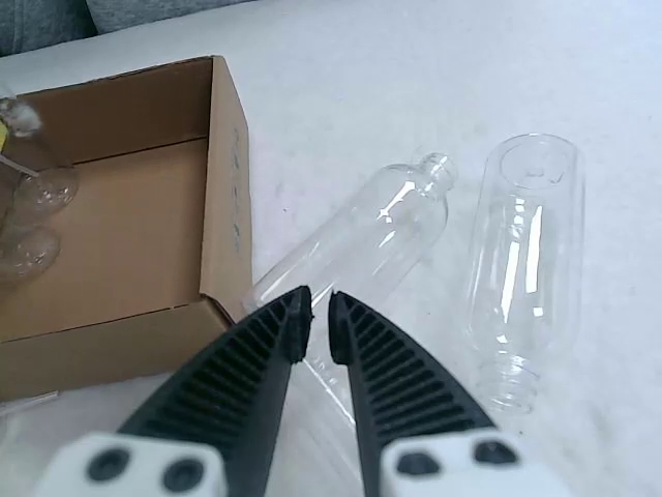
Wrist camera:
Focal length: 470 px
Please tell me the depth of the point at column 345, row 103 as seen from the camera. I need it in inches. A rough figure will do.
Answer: Roughly 13 inches.
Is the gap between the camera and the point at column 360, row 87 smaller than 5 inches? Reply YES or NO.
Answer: NO
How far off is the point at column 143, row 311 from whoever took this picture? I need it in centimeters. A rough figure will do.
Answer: Estimated at 23 centimeters.
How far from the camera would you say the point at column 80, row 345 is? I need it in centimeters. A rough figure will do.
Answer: Roughly 17 centimeters from the viewpoint.
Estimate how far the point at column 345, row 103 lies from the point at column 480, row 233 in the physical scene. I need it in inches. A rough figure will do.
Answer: I'd say 6 inches.
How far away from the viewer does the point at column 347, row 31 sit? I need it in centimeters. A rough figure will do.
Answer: Around 38 centimeters.
